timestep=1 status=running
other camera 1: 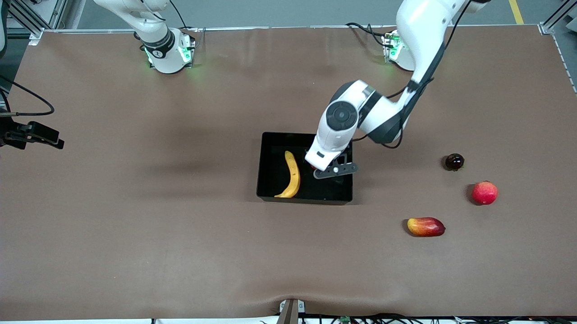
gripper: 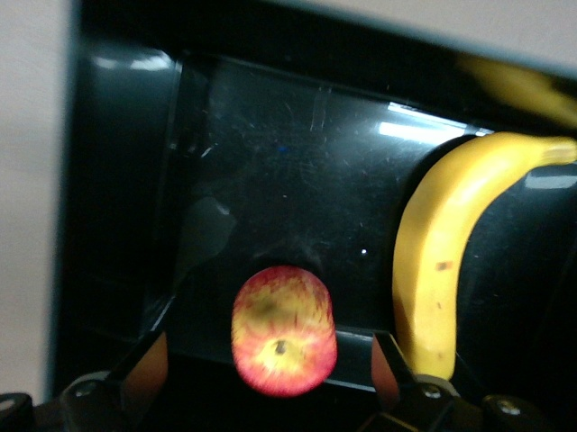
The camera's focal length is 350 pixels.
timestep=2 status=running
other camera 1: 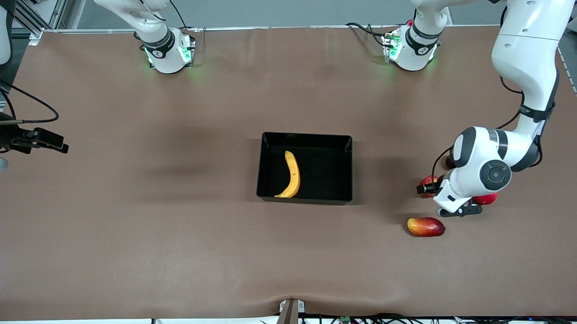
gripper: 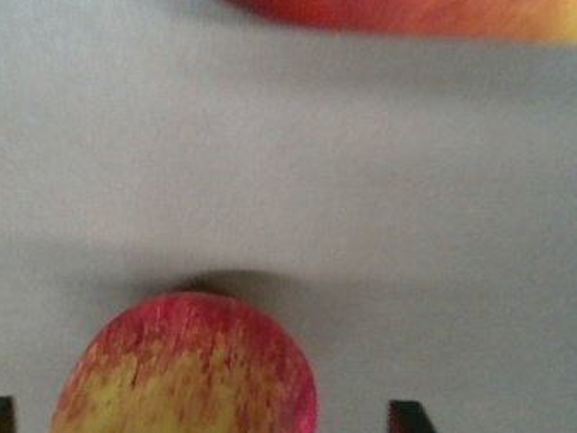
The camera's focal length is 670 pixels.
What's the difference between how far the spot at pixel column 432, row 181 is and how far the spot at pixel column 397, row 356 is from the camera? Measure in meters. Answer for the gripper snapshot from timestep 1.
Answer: About 0.082 meters.
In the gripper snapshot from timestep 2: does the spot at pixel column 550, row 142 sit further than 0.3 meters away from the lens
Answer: No.
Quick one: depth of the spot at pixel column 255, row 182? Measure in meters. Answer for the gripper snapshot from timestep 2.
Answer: I'd estimate 0.195 meters.
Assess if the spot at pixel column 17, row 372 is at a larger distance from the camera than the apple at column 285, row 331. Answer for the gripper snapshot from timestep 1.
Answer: Yes.
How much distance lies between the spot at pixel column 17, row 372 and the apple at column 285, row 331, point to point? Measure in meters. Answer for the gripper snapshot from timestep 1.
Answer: roughly 0.244 meters
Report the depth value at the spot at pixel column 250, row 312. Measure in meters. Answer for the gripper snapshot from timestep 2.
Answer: Somewhere near 0.171 meters.
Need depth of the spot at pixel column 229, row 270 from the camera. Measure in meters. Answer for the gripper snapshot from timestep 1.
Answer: Depth: 0.254 meters.
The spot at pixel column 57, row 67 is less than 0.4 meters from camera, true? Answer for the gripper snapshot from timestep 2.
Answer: Yes.
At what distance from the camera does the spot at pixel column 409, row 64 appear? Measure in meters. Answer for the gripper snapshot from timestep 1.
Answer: Depth: 0.161 meters.
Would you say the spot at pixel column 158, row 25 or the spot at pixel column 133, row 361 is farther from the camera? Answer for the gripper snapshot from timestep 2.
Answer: The spot at pixel column 158, row 25 sits farther back.
